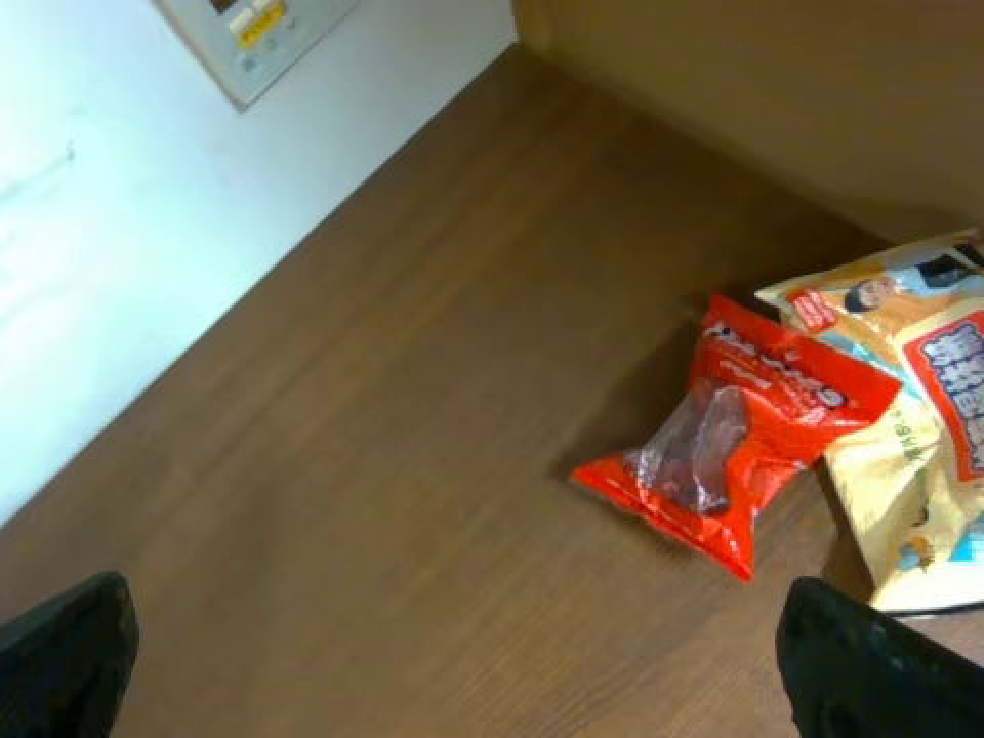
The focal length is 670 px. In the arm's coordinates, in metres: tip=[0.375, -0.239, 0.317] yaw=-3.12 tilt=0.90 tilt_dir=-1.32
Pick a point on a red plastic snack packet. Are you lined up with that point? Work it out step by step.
Red plastic snack packet: at (816, 396)
Where the gripper would land if lowered straight down: (609, 663)
Gap right in the image ~ 0.125 m
Gap up in the image ~ 0.130 m
Image right, in the arm's axes = (cos(yaw), sin(yaw)) = (cos(-3.12), sin(-3.12)) = (-1.000, -0.022)
Image up, in the arm's axes = (-sin(yaw), cos(yaw)) = (0.022, -1.000)
Move = gap right * image right + gap up * image up = 0.125 * (-1.000, -0.022) + 0.130 * (0.022, -1.000) = (-0.122, -0.133) m
Target = tip + move = (0.375, -0.239) + (-0.122, -0.133) = (0.253, -0.372) m
Distance to move = sqrt((-0.122)**2 + (-0.133)**2) = 0.180 m
Lined up (within 0.02 m)? 0.180 >= 0.02, so no
